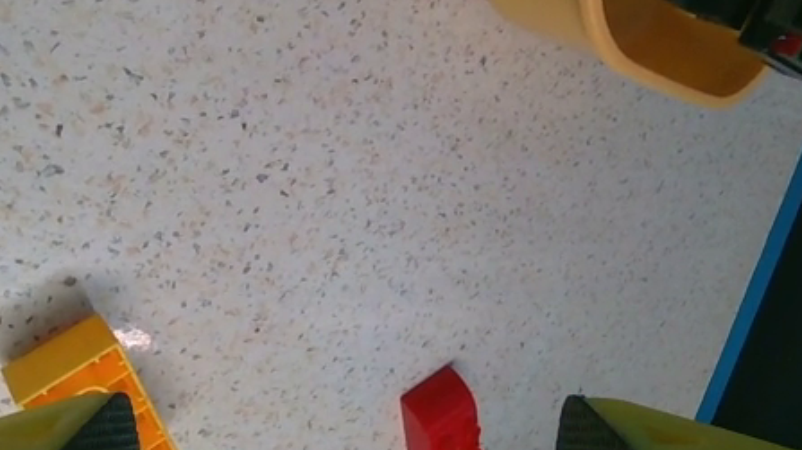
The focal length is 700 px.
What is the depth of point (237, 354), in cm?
26.2
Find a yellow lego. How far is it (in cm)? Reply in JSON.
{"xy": [83, 359], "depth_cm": 20.0}
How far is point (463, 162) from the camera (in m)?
0.30
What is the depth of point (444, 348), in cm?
33.9
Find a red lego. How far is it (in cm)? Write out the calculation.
Location: (438, 409)
Opposite edges: (404, 432), (478, 419)
Size in the image = √((478 − 404)² + (432 − 419)²) = 75 px
Real size ≈ 3.6 cm
Distance from the camera = focal length × real size ÷ size in the image = 700 × 3.6 ÷ 75 = 33.6 cm
